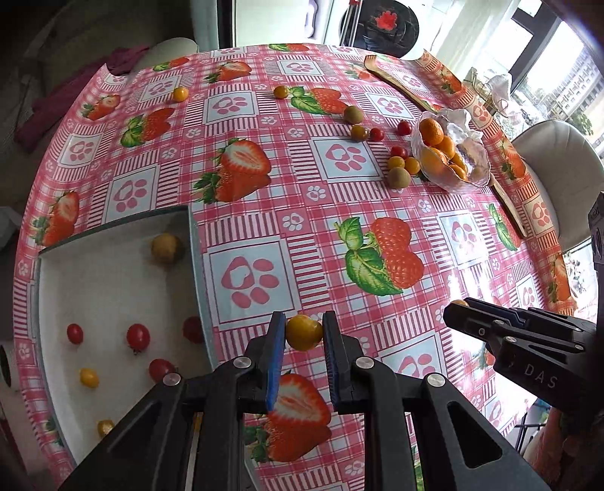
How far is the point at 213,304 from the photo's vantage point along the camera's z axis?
0.183m

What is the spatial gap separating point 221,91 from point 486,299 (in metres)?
0.465

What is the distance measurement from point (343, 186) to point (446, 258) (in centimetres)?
14.2

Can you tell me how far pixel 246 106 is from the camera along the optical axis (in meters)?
0.263

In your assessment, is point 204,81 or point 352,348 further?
point 204,81

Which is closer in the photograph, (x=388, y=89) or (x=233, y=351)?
(x=233, y=351)

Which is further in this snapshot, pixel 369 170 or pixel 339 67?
pixel 339 67

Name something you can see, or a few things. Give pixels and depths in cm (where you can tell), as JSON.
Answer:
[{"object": "chair", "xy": [555, 170]}, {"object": "white tray", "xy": [110, 287], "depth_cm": 16.6}, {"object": "yellow cherry tomato", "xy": [304, 332], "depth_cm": 11.5}]

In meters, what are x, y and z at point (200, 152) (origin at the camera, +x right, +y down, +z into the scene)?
(-0.120, -0.122, 0.232)

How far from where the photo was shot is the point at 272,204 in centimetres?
22.0

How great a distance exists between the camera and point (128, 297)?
0.550 ft

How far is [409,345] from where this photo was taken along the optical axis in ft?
0.633

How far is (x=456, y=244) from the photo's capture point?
23.8cm

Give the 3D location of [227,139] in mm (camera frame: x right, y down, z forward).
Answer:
(-91, -140, 239)

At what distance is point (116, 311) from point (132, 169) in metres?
0.171

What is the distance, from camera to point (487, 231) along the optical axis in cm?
25.4

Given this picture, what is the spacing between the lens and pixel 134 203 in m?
0.201

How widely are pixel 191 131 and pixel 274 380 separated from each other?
0.296 m
